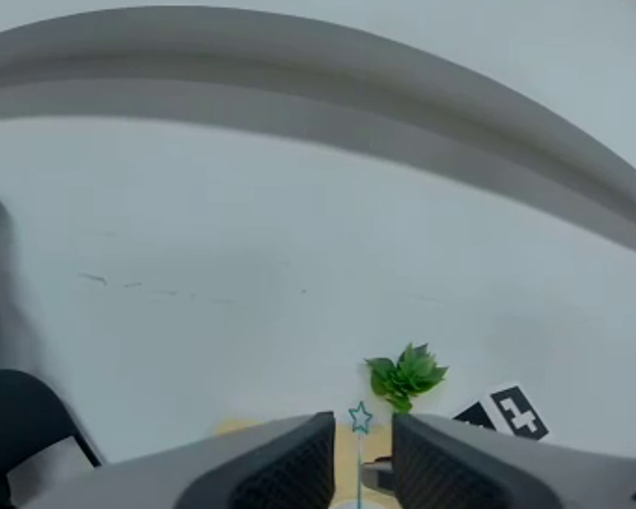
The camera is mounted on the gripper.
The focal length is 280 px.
> Point x=519, y=461 or point x=247, y=168, which one's closer?
Point x=519, y=461
> How far apart are point x=353, y=122 and point x=224, y=316 in real space, point to point?
~485 millimeters
> Give the depth of point x=224, y=316 relative to the camera.
~569 millimeters
> I'd like to know the distance between point x=228, y=252 and point x=247, y=168.
~172 millimeters
> Are the camera and point x=228, y=252 less than 240 millimeters apart? True or false?
False
> Estimate the distance from the camera to point x=616, y=150.
~438 millimeters
